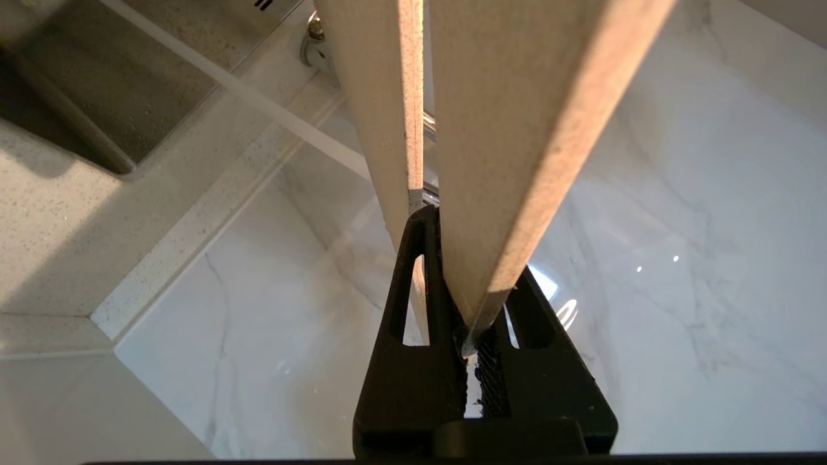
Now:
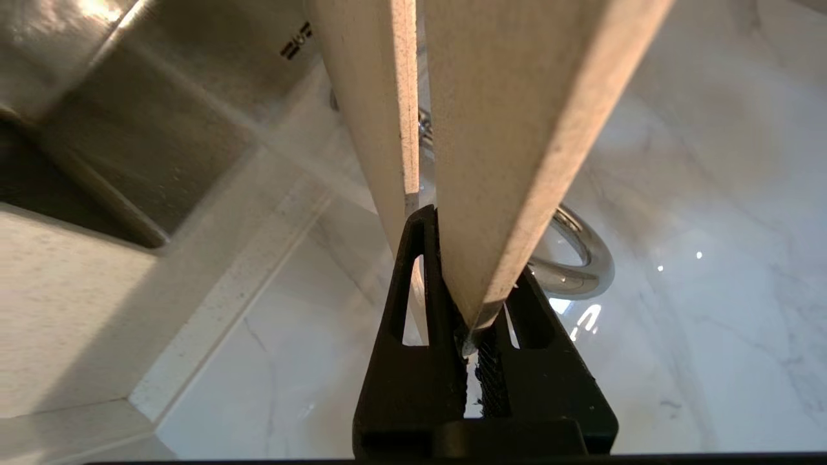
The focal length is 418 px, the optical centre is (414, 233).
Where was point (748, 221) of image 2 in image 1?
[675, 201]
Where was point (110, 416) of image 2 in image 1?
[71, 328]
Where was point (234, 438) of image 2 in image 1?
[187, 360]
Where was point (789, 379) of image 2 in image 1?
[691, 342]
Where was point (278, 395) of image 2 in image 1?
[231, 325]
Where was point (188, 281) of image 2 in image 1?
[152, 210]
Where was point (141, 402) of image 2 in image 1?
[102, 321]
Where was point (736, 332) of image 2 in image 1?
[651, 298]
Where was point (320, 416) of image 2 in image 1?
[268, 346]
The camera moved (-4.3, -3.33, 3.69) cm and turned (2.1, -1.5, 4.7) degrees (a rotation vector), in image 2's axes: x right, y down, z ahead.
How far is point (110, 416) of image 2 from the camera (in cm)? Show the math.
Match in image 1: (71, 328)
Lens distortion: small
Without the rotation = (71, 328) rotated by (-2.1, 1.5, -4.7) degrees = (95, 369)
Disparity in y = 369 - 416 = -47 px
Pixels from centre = 369 - 233 = 136 px
Depth = (focal length * move down - pixels from centre * move ahead) / disparity = (418 * (-3.33) - 136 * 3.69) / (-47) = (-1391.94 - 501.84) / (-47) = -1893.78 / (-47) = 40.3 cm
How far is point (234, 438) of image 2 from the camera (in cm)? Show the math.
Match in image 1: (187, 360)
Lens distortion: small
Without the rotation = (187, 360) rotated by (-2.1, 1.5, -4.7) degrees = (210, 393)
Disparity in y = 393 - 438 = -45 px
Pixels from centre = 393 - 233 = 160 px
Depth = (focal length * move down - pixels from centre * move ahead) / disparity = (418 * (-3.33) - 160 * 3.69) / (-45) = (-1391.94 - 590.4) / (-45) = -1982.34 / (-45) = 44.1 cm
